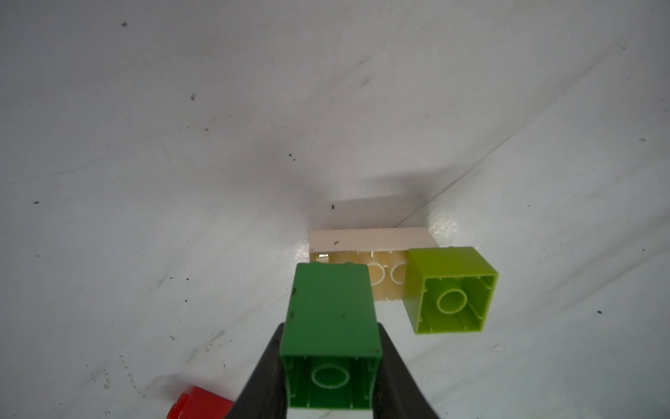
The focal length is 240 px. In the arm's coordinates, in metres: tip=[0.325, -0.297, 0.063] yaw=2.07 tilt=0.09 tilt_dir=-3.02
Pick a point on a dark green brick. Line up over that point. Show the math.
Dark green brick: at (331, 311)
Going straight down, the gripper lands at: (332, 337)
Gap right in the picture ≈ -0.001 m
Gap up in the picture ≈ 0.015 m
Picture right, in the arm's axes = (cos(yaw), sin(yaw)) = (cos(2.07), sin(2.07)) = (-0.479, 0.878)
Picture up, in the arm's axes = (-sin(yaw), cos(yaw)) = (-0.878, -0.479)
Move = gap right · picture right + gap up · picture up = -0.001 · (-0.479, 0.878) + 0.015 · (-0.878, -0.479) = (-0.013, -0.008) m
Goal = tip + move = (0.325, -0.297) + (-0.013, -0.008) = (0.312, -0.305) m
Length of the move = √((-0.013)² + (-0.008)²) = 0.015 m
Lined up before moving (within 0.02 m)? 0.015 < 0.02, so yes
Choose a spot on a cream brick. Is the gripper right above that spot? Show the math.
Cream brick: at (362, 241)
Going straight down, the gripper lands at: (332, 337)
Gap right in the picture ≈ 0.016 m
Gap up in the picture ≈ 0.021 m
Picture right, in the arm's axes = (cos(yaw), sin(yaw)) = (cos(2.07), sin(2.07)) = (-0.479, 0.878)
Picture up, in the arm's axes = (-sin(yaw), cos(yaw)) = (-0.878, -0.479)
Move = gap right · picture right + gap up · picture up = 0.016 · (-0.479, 0.878) + 0.021 · (-0.878, -0.479) = (-0.026, 0.004) m
Goal = tip + move = (0.325, -0.297) + (-0.026, 0.004) = (0.299, -0.293) m
Length of the move = √((-0.026)² + 0.004²) = 0.026 m
Lined up (within 0.02 m)? 0.026 ≥ 0.02, so no
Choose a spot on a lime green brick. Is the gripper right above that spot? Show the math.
Lime green brick: at (449, 290)
Going straight down, the gripper lands at: (332, 337)
Gap right in the picture ≈ 0.050 m
Gap up in the picture ≈ 0.013 m
Picture right, in the arm's axes = (cos(yaw), sin(yaw)) = (cos(2.07), sin(2.07)) = (-0.479, 0.878)
Picture up, in the arm's axes = (-sin(yaw), cos(yaw)) = (-0.878, -0.479)
Move = gap right · picture right + gap up · picture up = 0.050 · (-0.479, 0.878) + 0.013 · (-0.878, -0.479) = (-0.035, 0.038) m
Goal = tip + move = (0.325, -0.297) + (-0.035, 0.038) = (0.290, -0.259) m
Length of the move = √((-0.035)² + 0.038²) = 0.052 m
Lined up (within 0.02 m)? 0.052 ≥ 0.02, so no
